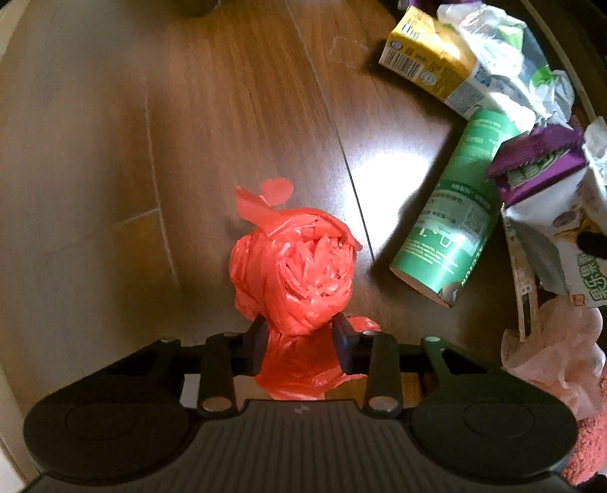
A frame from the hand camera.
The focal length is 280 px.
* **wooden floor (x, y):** (213, 114)
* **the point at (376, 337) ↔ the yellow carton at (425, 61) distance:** 0.20m
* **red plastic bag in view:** true
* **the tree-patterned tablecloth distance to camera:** not visible
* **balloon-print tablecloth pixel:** not visible
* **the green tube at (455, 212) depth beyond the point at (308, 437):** 0.11m
